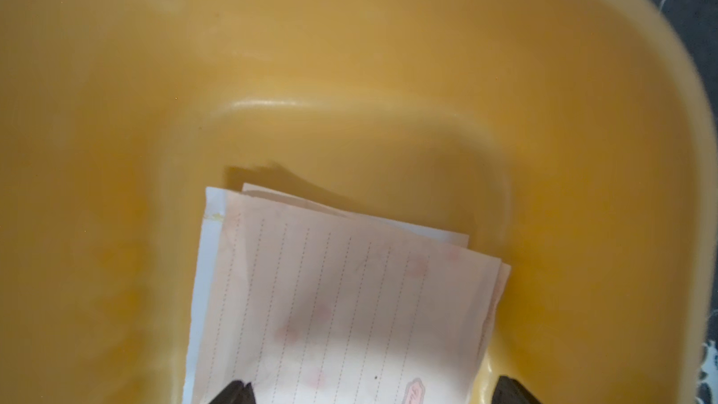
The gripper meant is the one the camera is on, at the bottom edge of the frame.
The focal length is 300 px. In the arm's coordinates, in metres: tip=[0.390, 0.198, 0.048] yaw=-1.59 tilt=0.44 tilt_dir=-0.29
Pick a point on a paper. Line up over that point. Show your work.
Paper: at (350, 308)
Going straight down, the gripper lands at: (371, 363)
Gap right in the image ≈ -0.007 m
Gap up in the image ≈ 0.020 m
Image right, in the arm's axes = (cos(yaw), sin(yaw)) = (cos(-1.59), sin(-1.59)) = (-0.019, -1.000)
Image up, in the arm's axes = (-sin(yaw), cos(yaw)) = (1.000, -0.019)
Move = gap right × image right + gap up × image up = -0.007 × (-0.019, -1.000) + 0.020 × (1.000, -0.019) = (0.020, 0.007) m
New position = tip + move = (0.390, 0.198) + (0.020, 0.007) = (0.410, 0.205) m
Length of the move = √(0.020² + 0.007²) = 0.021 m
Lined up before the move (within 0.02 m)? 0.021 ≥ 0.02, so no
